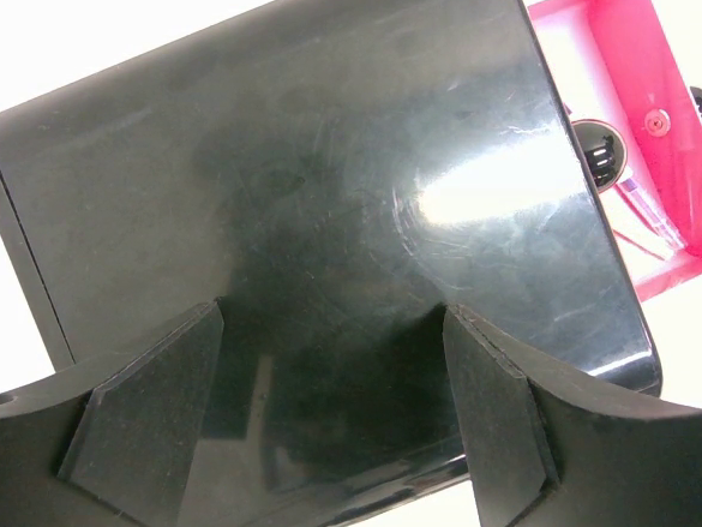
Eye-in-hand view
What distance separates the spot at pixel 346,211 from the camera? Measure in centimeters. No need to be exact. around 16 cm
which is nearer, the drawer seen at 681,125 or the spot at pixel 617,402 the spot at pixel 617,402
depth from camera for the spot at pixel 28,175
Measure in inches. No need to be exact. around 6 in
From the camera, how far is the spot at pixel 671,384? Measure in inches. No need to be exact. around 13 in
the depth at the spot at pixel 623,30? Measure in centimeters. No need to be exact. around 26 cm
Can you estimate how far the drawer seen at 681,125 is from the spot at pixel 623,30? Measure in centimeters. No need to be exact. around 6 cm
